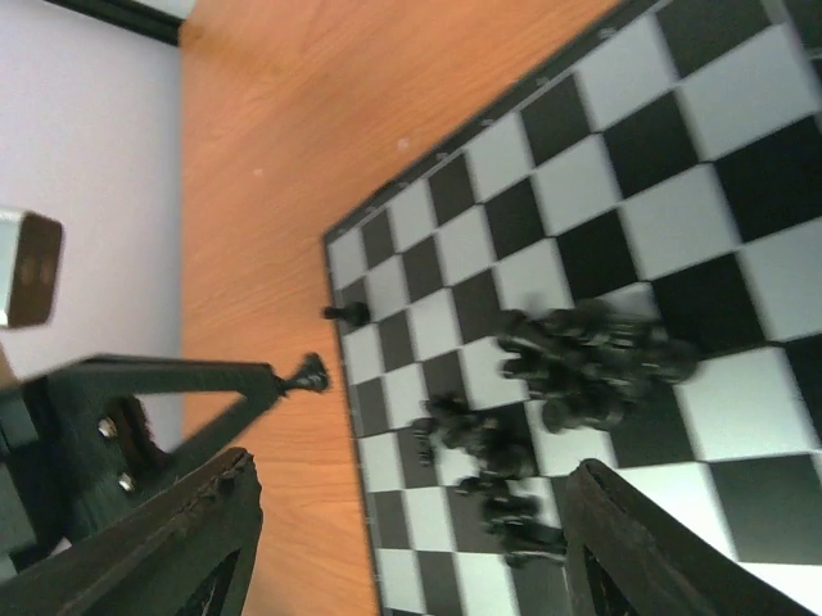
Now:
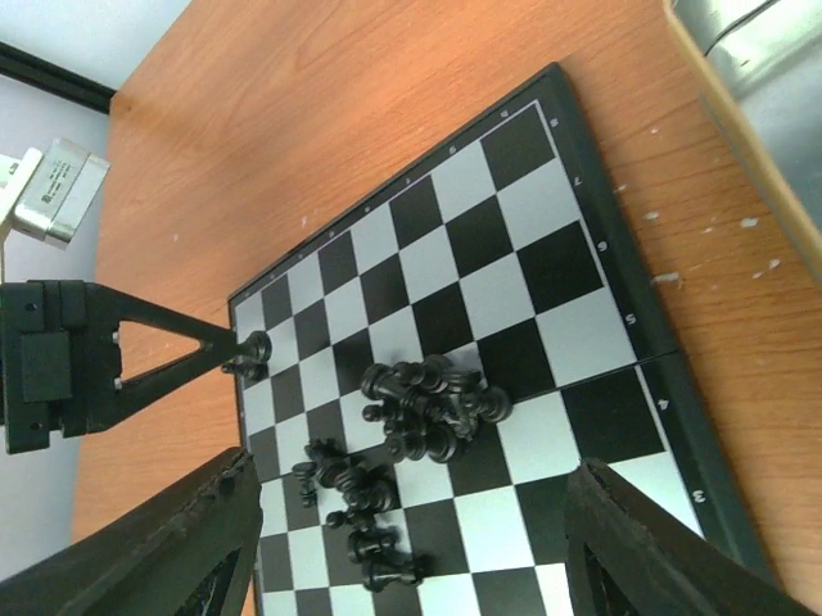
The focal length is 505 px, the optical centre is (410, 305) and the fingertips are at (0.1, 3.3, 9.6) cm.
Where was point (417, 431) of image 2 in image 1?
[567, 391]
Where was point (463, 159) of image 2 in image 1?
[625, 43]
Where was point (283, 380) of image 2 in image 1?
[390, 326]
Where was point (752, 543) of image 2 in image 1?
out of view
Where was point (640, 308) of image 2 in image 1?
out of view
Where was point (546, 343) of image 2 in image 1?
[760, 282]
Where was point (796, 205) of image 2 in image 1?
out of view
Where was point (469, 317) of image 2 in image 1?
[638, 251]
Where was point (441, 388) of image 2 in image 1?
[600, 340]
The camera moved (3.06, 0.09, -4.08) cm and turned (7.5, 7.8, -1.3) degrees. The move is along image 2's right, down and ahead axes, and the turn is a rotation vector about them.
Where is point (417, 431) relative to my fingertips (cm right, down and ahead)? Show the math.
Same point in image 1: (567, 391)
Lens distortion: small
With the camera's turn undone = (567, 391) rotated by (-7.5, -7.8, 1.3) degrees = (495, 460)
Shift in x = 495 − 417 = 78 px
Pixels from centre = 495 − 410 = 85 px
Depth = (focal length × move right − pixels from centre × move ahead) / shift = (505 × 3.06 − 85 × (-4.08)) / 78 = (1545.3 − (-346.8)) / 78 = 1892.1 / 78 = 24.3 cm
Right of the camera = (x − centre x) × depth / focal length = (417 − 410) × 24.3 / 505 = 0.3 cm
Down from the camera = (y − centre y) × depth / focal length = (431 − 305) × 24.3 / 505 = 6.1 cm
From the fingertips = (right, down, depth) − fingertips = (0.3, 6.1, 24.3) − (0.1, 3.3, 9.6) = (0.2, 2.8, 14.7) cm
Between the fingers? no
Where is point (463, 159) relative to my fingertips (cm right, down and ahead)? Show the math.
Same point in image 1: (625, 43)
Lens distortion: small
With the camera's turn undone = (625, 43) rotated by (-7.5, -7.8, 1.3) degrees = (543, 135)
Shift in x = 543 − 463 = 80 px
Pixels from centre = 543 − 410 = 133 px
Depth = (focal length × move right − pixels from centre × move ahead) / shift = (505 × 3.06 − 133 × (-4.08)) / 80 = (1545.3 − (-542.64)) / 80 = 2087.94 / 80 = 26.1 cm
Right of the camera = (x − centre x) × depth / focal length = (463 − 410) × 26.1 / 505 = 2.7 cm
Down from the camera = (y − centre y) × depth / focal length = (159 − 305) × 26.1 / 505 = -7.5 cm
From the fingertips = (right, down, depth) − fingertips = (2.7, -7.5, 26.1) − (0.1, 3.3, 9.6) = (2.6, -10.8, 16.5) cm
Between the fingers? no
